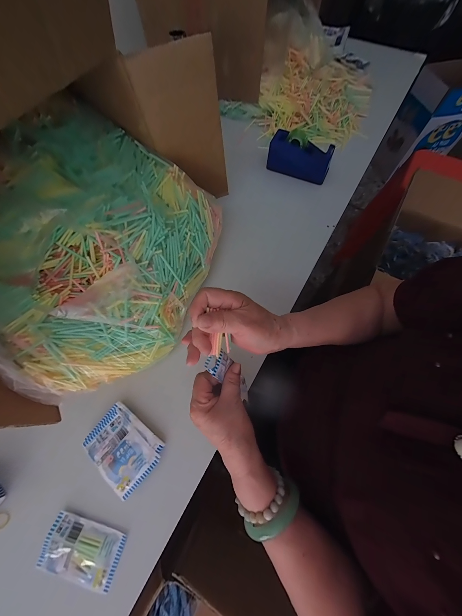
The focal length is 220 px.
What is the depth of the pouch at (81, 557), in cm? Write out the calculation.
Endpoints: (45, 538), (117, 565)
Physical size ≈ 10.5 cm
Size in the image = √((117 - 45)² + (565 - 538)²) = 77 px
Depth = focal length · physical size / size in the image = 220 · 10.5 / 77 = 30.0 cm
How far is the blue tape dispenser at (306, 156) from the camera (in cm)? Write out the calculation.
Endpoints: (269, 147), (329, 166)
Physical size ≈ 15.3 cm
Size in the image = √((329 - 269)² + (166 - 147)²) = 63 px
Depth = focal length · physical size / size in the image = 220 · 15.3 / 63 = 53.4 cm
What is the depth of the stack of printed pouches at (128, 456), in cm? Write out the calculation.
Endpoints: (95, 426), (147, 476)
Physical size ≈ 11.3 cm
Size in the image = √((147 - 95)² + (476 - 426)²) = 72 px
Depth = focal length · physical size / size in the image = 220 · 11.3 / 72 = 34.5 cm
